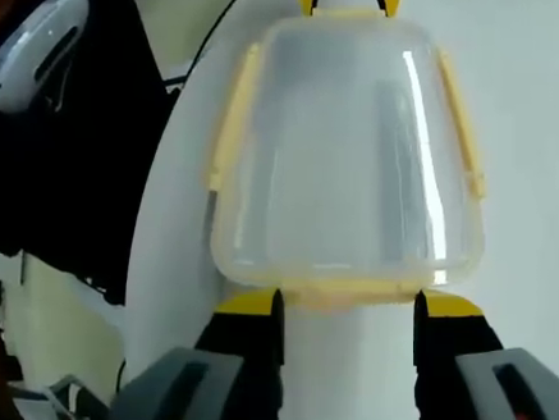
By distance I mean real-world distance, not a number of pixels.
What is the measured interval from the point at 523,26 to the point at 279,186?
50.0cm

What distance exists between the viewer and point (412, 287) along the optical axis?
110mm

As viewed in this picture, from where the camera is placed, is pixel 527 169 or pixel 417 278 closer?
pixel 417 278

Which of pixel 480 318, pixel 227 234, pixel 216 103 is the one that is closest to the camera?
pixel 480 318

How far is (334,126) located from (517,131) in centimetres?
19.9

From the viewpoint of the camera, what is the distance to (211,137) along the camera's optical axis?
25.8cm

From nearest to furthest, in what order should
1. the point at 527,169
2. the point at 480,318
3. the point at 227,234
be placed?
the point at 480,318, the point at 227,234, the point at 527,169

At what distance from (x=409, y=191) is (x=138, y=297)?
0.855 feet

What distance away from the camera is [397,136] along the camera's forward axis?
0.212m

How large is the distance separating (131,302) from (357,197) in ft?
0.760

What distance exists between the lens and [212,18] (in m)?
1.500

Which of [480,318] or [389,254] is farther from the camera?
[389,254]

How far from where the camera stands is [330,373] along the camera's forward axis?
6.73 inches

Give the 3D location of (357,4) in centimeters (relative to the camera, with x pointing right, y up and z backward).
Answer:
(9.8, 29.9, -29.8)

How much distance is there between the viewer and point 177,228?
9.21 inches

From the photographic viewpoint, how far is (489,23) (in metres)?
0.246

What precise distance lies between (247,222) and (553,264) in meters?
0.277

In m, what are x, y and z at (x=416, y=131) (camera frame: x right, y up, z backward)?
(0.120, 0.069, -0.209)

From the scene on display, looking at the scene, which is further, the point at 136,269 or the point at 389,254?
the point at 136,269

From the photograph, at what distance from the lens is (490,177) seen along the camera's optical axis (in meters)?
0.185

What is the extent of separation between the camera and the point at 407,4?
0.929ft

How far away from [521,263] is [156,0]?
3.043 metres

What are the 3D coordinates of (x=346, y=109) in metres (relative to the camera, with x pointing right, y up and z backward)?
(0.059, 0.092, -0.229)
